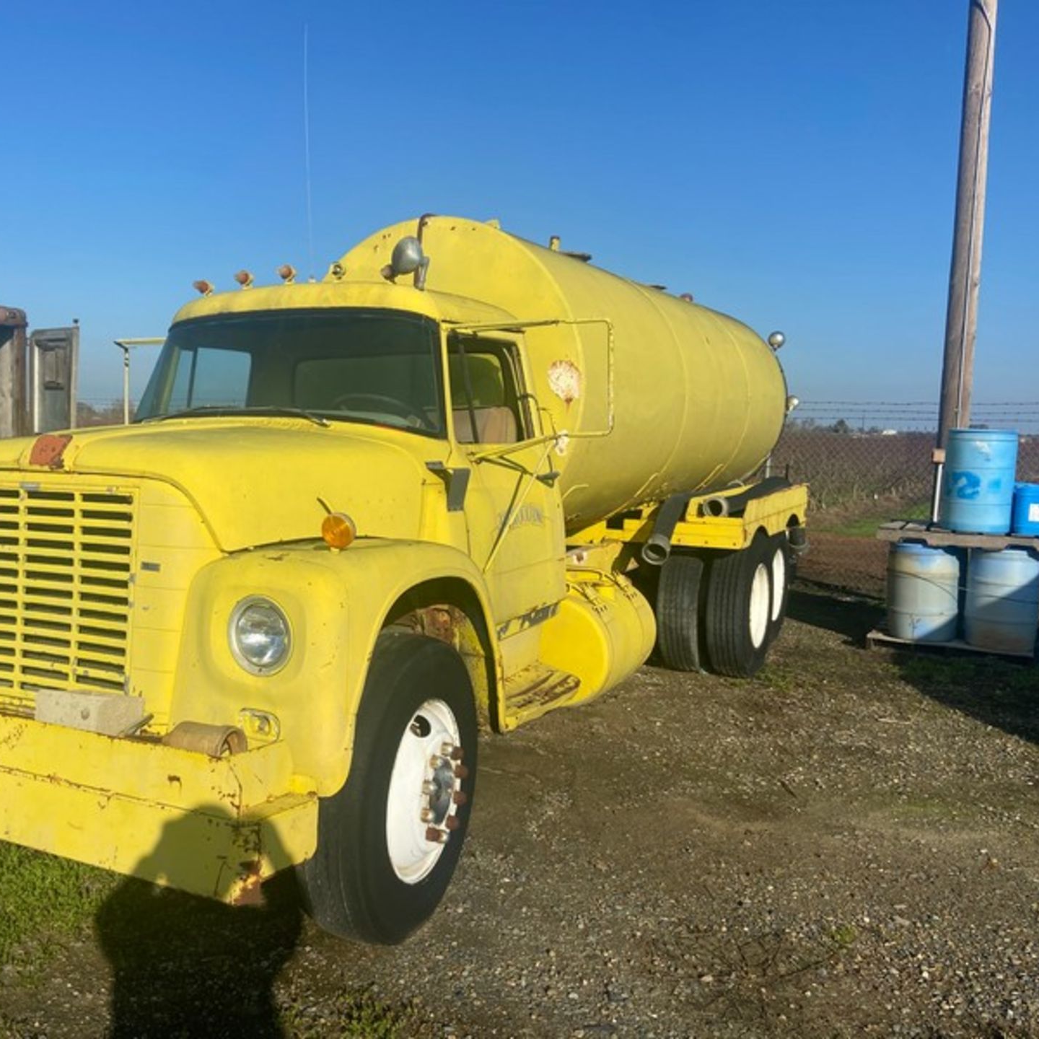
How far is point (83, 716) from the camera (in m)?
3.359
